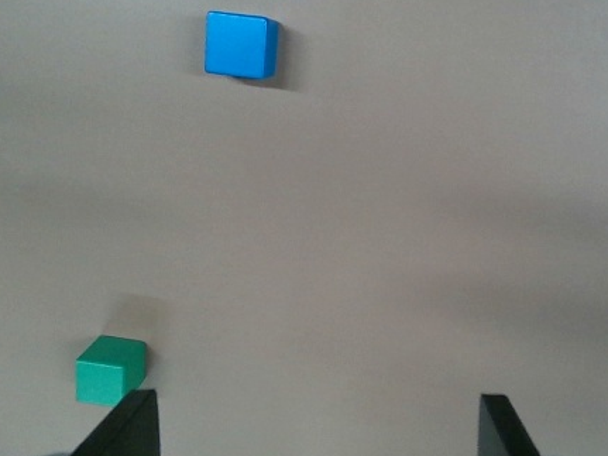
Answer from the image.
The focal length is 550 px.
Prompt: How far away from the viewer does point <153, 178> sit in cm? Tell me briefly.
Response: 54.1 centimeters or so.

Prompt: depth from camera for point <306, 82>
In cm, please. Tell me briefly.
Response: The camera is 49.1 centimeters from point <306, 82>.

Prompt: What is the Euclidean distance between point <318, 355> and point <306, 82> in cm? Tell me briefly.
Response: Straight line: 27.8 centimeters.

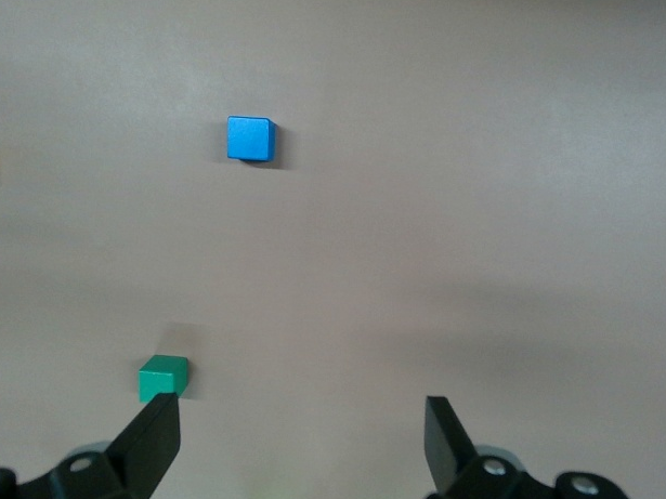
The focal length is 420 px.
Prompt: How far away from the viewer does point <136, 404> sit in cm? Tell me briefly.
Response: 62.7 centimeters or so.

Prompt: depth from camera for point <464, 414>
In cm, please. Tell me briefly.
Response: The camera is 61.8 centimeters from point <464, 414>.

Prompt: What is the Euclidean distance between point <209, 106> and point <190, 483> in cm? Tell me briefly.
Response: Straight line: 56.9 centimeters.

